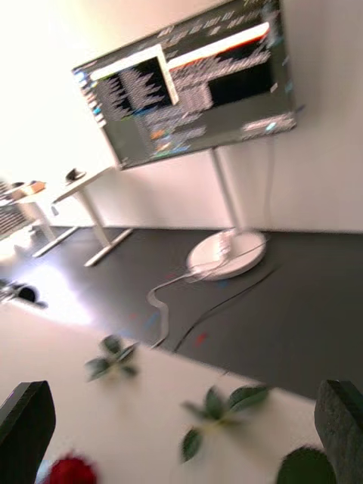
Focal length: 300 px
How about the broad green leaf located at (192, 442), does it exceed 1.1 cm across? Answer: Yes
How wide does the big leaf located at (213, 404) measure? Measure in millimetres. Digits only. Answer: 28
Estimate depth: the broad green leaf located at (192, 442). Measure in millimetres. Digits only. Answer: 410
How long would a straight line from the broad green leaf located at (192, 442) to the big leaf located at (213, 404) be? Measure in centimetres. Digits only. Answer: 6.5
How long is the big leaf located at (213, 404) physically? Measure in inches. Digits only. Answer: 1.9
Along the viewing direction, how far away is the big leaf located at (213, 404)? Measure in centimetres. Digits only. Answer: 45.7
